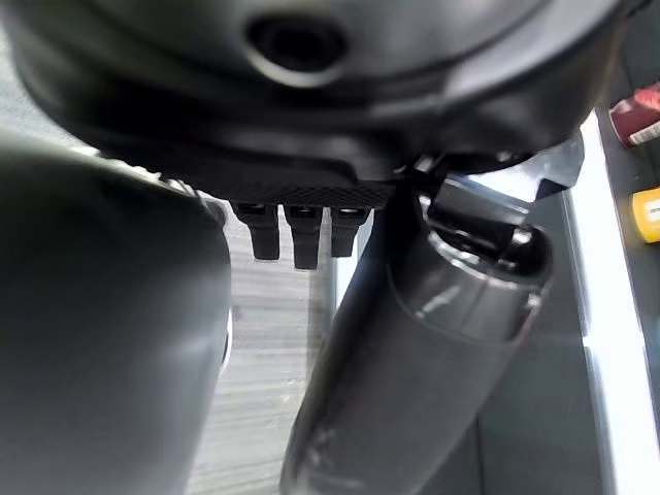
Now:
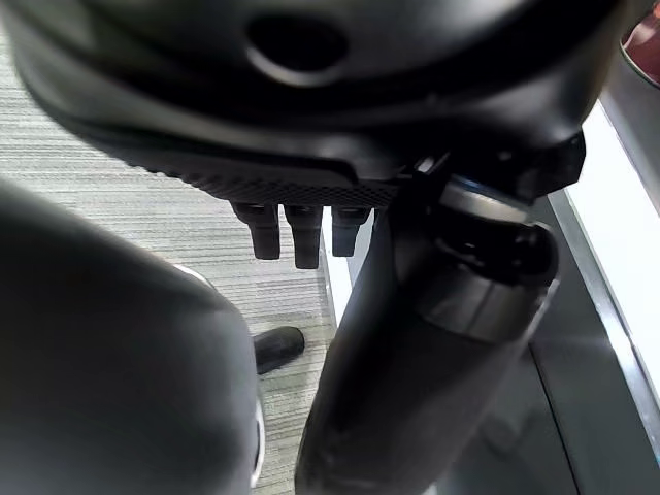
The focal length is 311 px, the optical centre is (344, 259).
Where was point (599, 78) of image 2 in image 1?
on the gripper
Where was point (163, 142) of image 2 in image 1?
on the gripper
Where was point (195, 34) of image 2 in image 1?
on the gripper
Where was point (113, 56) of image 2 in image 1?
on the gripper
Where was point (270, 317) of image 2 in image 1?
hidden
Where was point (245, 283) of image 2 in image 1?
hidden
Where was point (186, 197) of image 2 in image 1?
hidden
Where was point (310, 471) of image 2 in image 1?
on the gripper
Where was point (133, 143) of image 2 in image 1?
on the gripper
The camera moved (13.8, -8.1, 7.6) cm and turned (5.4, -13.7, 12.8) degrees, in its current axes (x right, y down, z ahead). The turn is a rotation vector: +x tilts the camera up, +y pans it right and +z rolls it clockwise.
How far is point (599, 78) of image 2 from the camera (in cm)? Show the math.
In image 1: it moves with the camera, so can't triangulate
Depth ~ 5.0 cm
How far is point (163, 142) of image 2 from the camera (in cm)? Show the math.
In image 1: it moves with the camera, so can't triangulate
Depth ~ 5.7 cm
